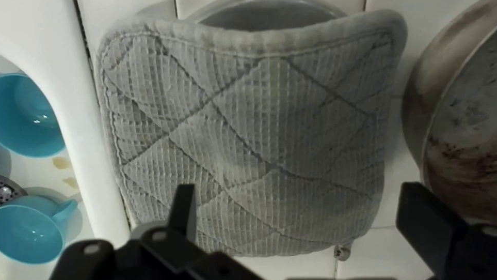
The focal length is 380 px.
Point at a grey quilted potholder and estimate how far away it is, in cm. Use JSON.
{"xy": [242, 131], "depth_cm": 18.2}
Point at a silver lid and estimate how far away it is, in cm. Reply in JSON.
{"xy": [265, 13], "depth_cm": 19.7}
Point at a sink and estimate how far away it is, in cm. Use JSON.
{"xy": [86, 167], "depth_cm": 26.7}
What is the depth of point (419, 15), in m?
0.22
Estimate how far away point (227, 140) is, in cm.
19.0
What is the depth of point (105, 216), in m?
0.29
